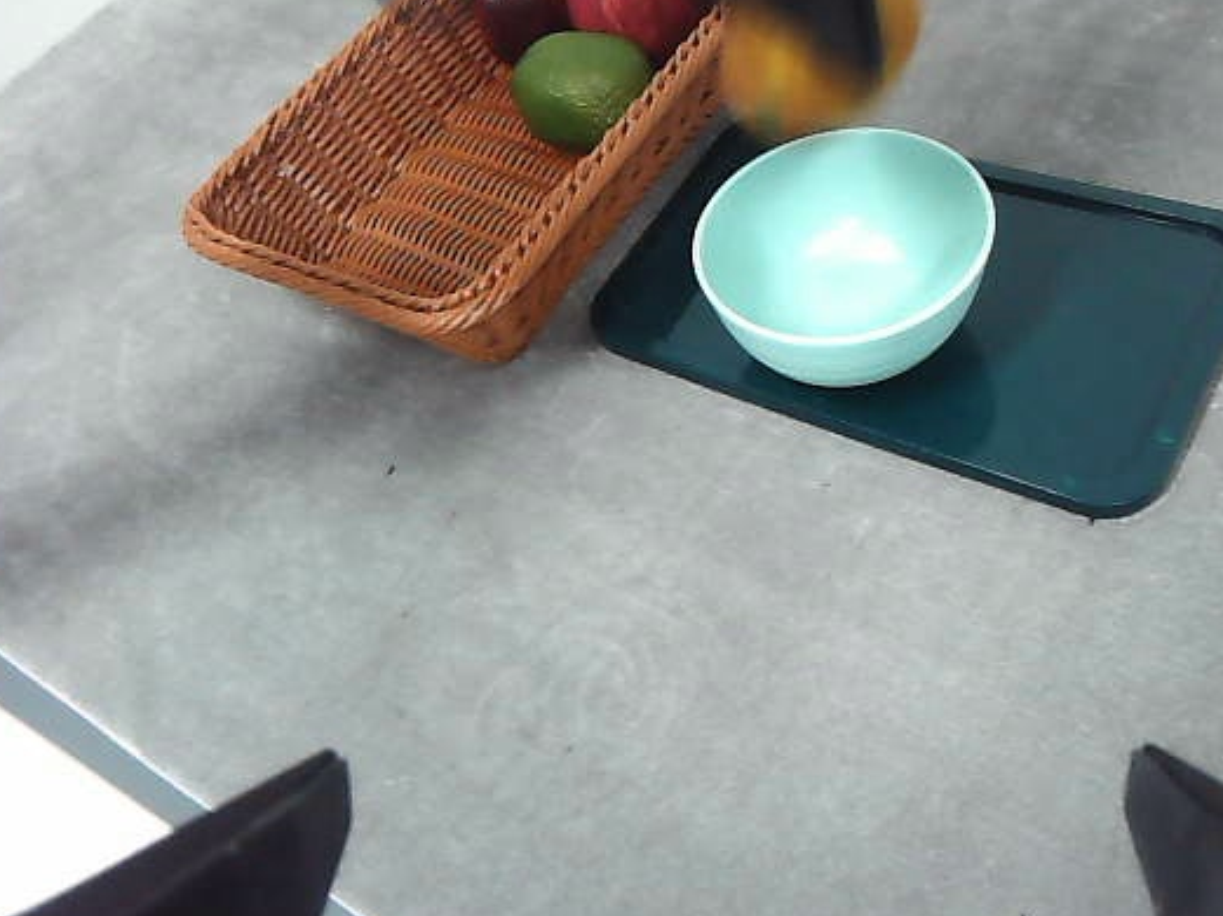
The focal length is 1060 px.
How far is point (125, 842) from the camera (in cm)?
40.6
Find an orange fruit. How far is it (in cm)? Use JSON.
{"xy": [794, 64], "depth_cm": 31.4}
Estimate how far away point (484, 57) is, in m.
0.594
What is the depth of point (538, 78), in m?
0.513
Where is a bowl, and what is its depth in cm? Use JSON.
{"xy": [841, 250], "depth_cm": 47.1}
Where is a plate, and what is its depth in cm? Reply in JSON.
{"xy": [1095, 367], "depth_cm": 43.1}
